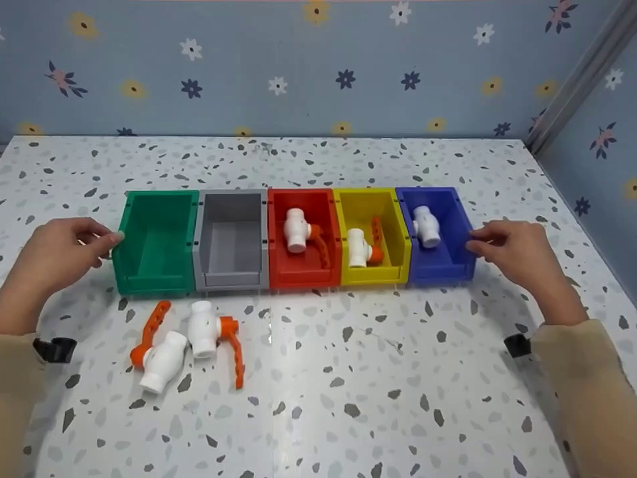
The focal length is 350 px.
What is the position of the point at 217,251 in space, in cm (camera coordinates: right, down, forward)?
(-16.5, 2.0, 56.7)

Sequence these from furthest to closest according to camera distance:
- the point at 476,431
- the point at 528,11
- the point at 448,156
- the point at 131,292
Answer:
the point at 448,156, the point at 528,11, the point at 131,292, the point at 476,431

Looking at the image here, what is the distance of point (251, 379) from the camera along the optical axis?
0.458m

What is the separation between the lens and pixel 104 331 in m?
0.477

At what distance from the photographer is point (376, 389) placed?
465mm

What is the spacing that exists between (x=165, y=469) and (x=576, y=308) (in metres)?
0.522

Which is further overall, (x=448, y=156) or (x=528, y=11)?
(x=448, y=156)

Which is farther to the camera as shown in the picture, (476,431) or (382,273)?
(382,273)

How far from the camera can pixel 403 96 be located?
0.729 meters

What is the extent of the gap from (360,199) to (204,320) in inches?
13.08

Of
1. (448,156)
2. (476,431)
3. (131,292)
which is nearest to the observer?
(476,431)

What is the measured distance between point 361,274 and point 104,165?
53.1cm

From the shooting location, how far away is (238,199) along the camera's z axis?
600 millimetres

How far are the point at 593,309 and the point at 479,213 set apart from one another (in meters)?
0.235

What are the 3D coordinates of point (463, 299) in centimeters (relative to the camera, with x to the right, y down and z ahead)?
(23.0, 9.6, 55.9)

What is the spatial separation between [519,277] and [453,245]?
0.143 m

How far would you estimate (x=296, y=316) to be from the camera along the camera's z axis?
0.515 meters

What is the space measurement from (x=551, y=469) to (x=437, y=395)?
5.84 inches

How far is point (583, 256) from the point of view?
63.8 centimetres

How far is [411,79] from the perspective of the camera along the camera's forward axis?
70.0 cm

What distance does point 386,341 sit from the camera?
1.661 ft

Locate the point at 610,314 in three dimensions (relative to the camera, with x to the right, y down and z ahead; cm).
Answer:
(46.7, 12.0, 57.1)
